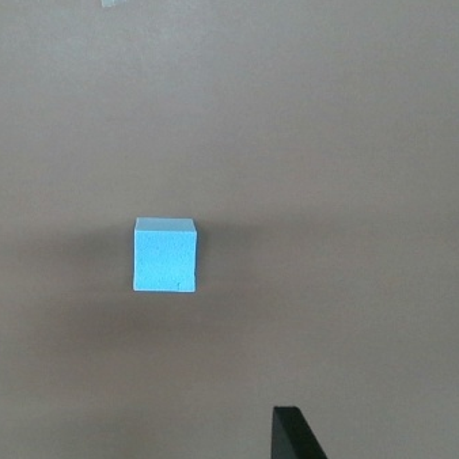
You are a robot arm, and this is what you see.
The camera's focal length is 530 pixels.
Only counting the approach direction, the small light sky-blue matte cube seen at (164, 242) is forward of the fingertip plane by three hundred forty-three millimetres.
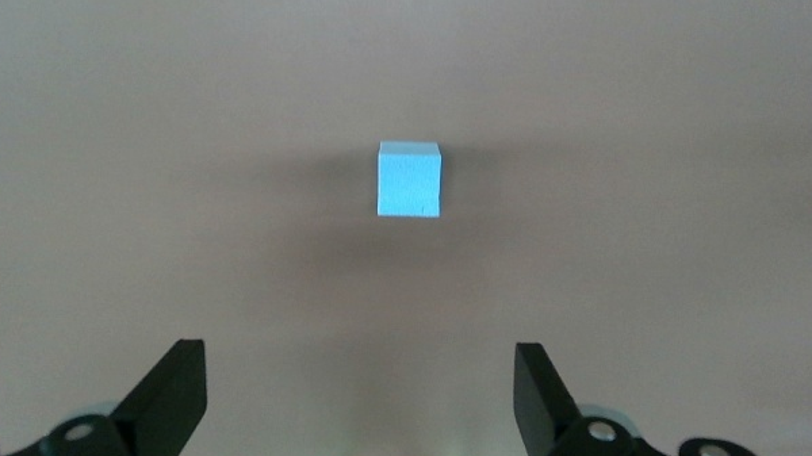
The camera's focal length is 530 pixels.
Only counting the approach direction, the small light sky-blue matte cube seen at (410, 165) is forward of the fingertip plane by three hundred thirty-seven millimetres.
